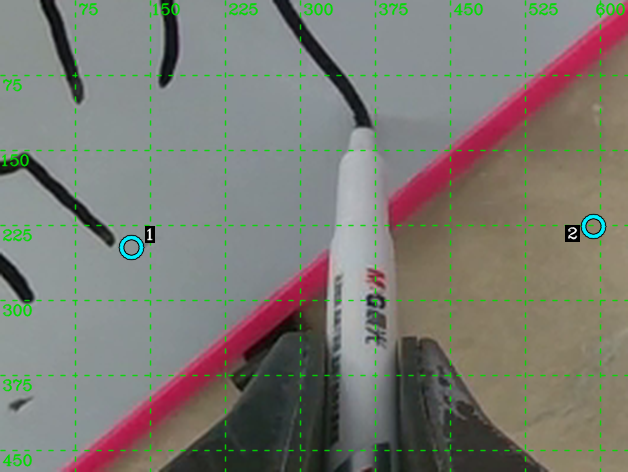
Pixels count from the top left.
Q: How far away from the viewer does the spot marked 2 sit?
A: 213 millimetres.
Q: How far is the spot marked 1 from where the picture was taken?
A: 188 millimetres.
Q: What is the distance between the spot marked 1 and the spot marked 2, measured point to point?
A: 95 millimetres.
